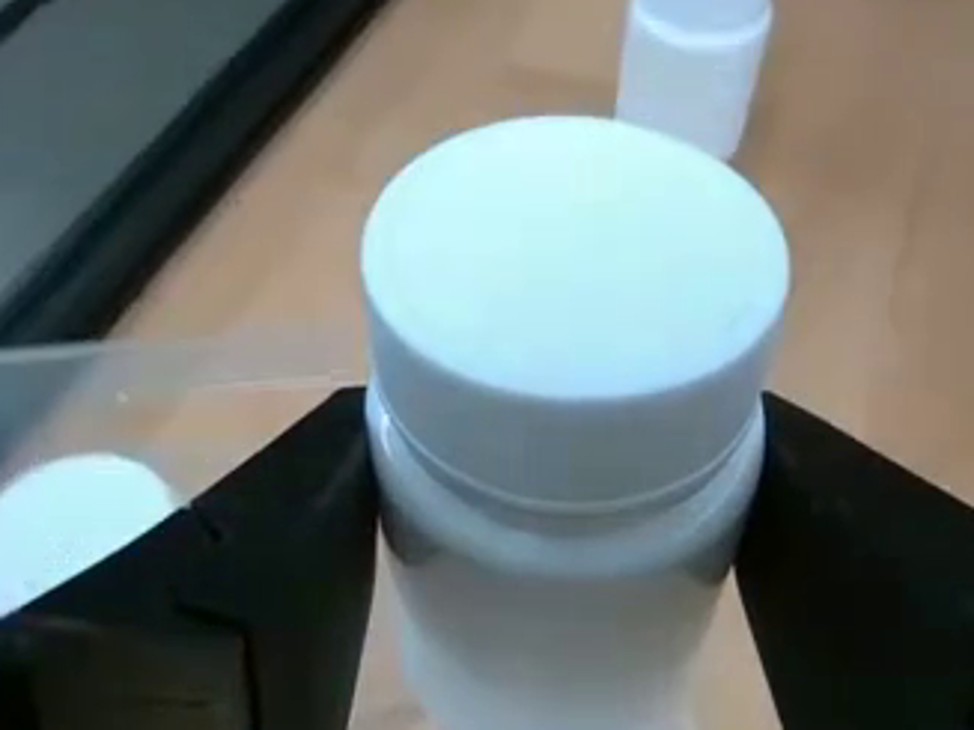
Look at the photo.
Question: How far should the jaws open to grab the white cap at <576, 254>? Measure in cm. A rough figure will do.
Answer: That'd be about 3 cm.

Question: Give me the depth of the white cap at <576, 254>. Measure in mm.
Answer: Roughly 79 mm.

